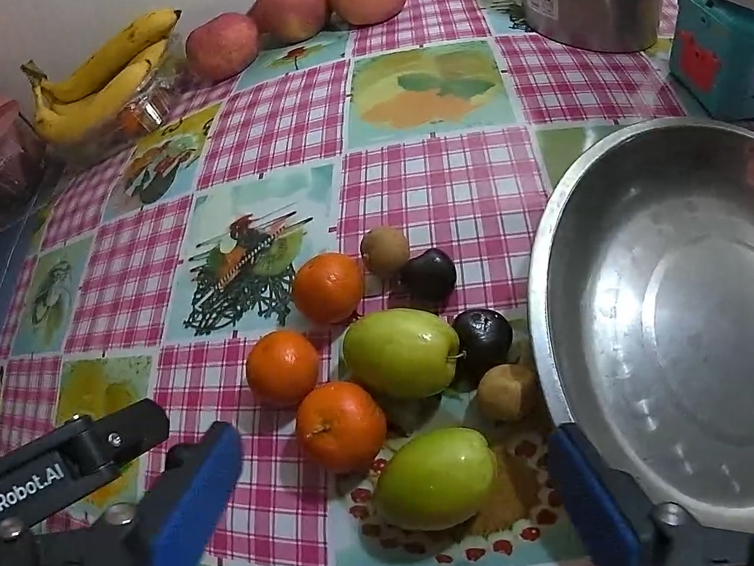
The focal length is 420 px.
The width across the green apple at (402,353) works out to five centimetres.
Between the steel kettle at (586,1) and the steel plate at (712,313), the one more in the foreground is the steel plate.
